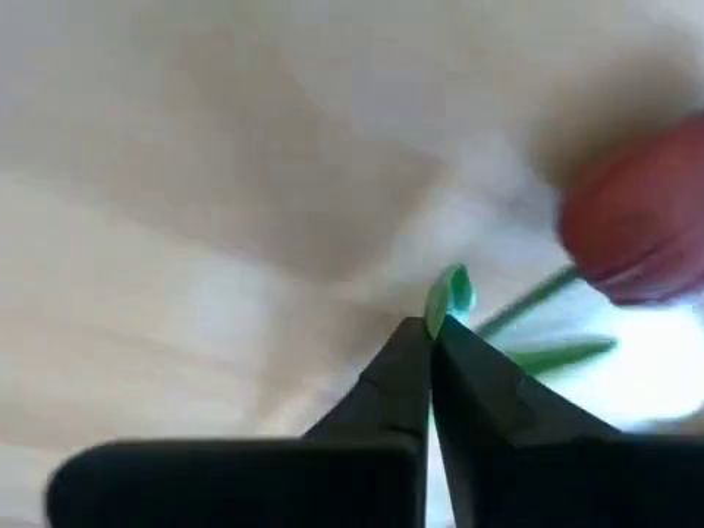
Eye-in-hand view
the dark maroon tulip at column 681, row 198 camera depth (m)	0.09
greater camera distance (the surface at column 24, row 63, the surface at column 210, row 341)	surface at column 210, row 341
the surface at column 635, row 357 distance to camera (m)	0.15
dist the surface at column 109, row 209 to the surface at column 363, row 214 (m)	0.06
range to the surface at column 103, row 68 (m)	0.09
